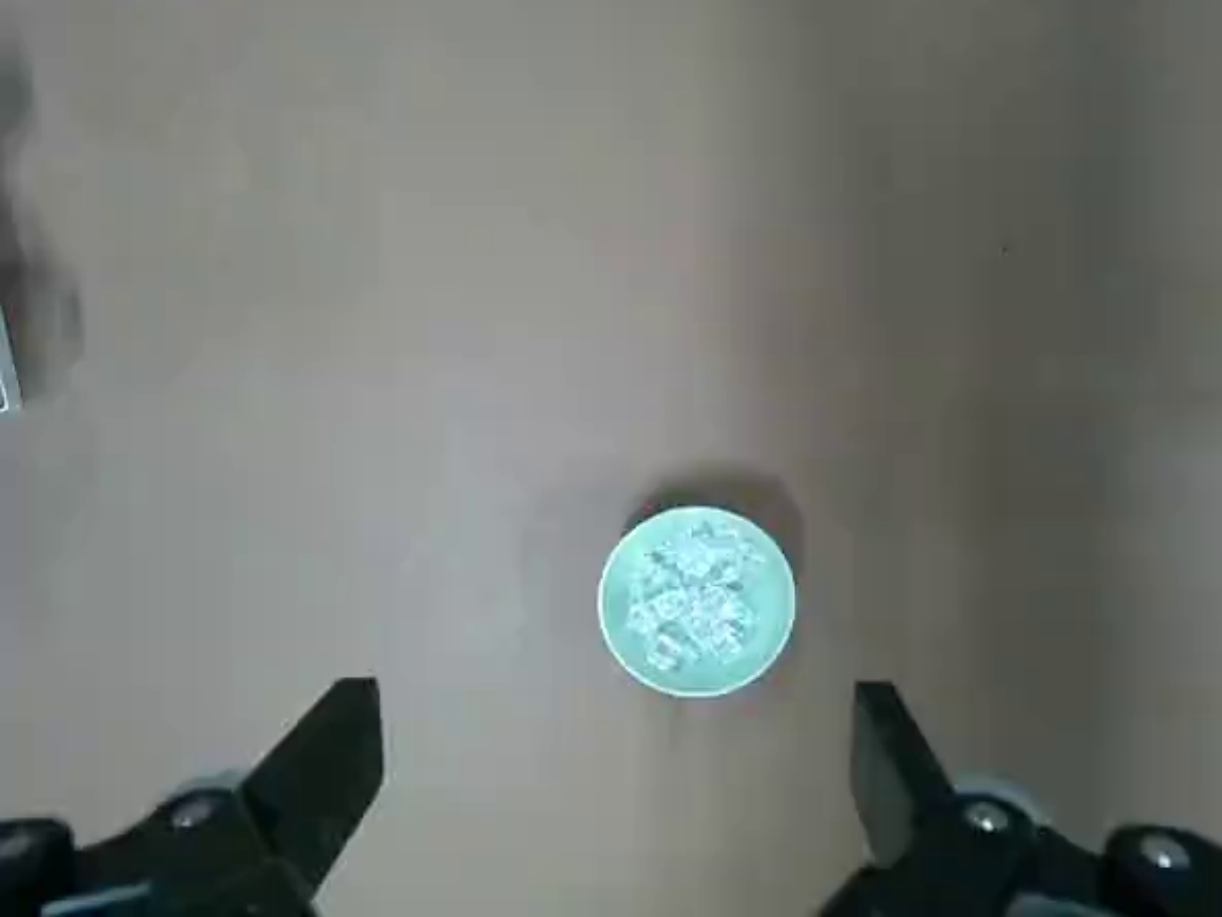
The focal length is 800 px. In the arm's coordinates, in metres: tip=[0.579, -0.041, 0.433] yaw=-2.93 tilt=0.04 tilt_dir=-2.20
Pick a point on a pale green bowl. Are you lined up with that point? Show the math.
Pale green bowl: at (768, 585)
Spot straight below the gripper: (644, 443)
Offset right in the picture ≈ 0.088 m
Offset up in the picture ≈ -0.100 m
Picture right, in the arm's axes = (cos(yaw), sin(yaw)) = (cos(-2.93), sin(-2.93)) = (-0.978, -0.210)
Picture up, in the arm's axes = (-sin(yaw), cos(yaw)) = (0.210, -0.978)
Move = offset right × picture right + offset up × picture up = 0.088 × (-0.978, -0.210) + (-0.100) × (0.210, -0.978) = (-0.107, 0.079) m
Goal = tip + move = (0.579, -0.041) + (-0.107, 0.079) = (0.472, 0.038) m
Distance to move = √((-0.107)² + 0.079²) = 0.133 m
Lined up (within 0.02 m)? 0.133 ≥ 0.02, so no
